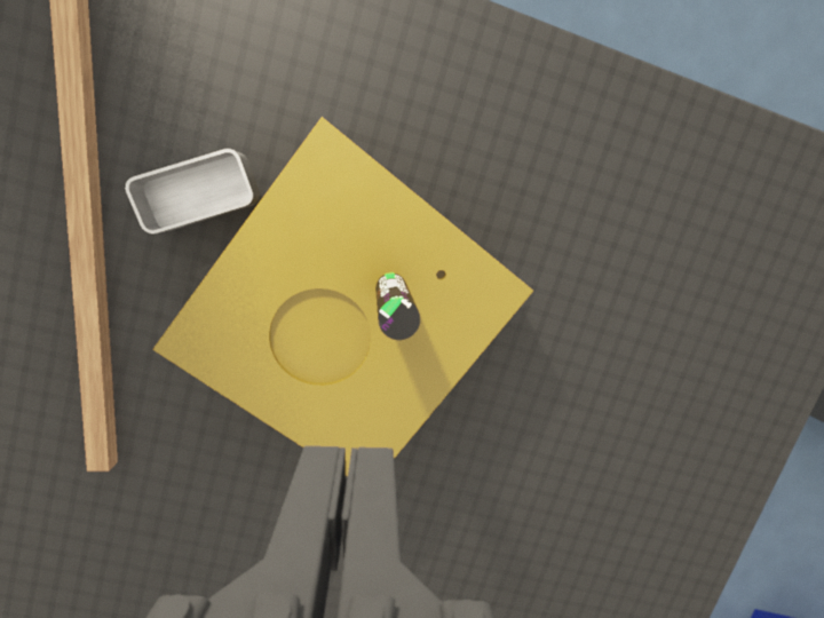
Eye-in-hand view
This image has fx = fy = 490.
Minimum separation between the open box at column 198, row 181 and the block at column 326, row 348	1 centimetre
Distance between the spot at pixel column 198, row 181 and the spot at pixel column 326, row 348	13 centimetres
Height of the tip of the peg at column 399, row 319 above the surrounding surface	7 centimetres
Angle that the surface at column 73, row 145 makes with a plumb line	90°
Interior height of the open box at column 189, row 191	2 centimetres
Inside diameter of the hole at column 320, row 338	5 centimetres
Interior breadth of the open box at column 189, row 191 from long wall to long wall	3 centimetres
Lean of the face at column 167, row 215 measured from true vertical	90°
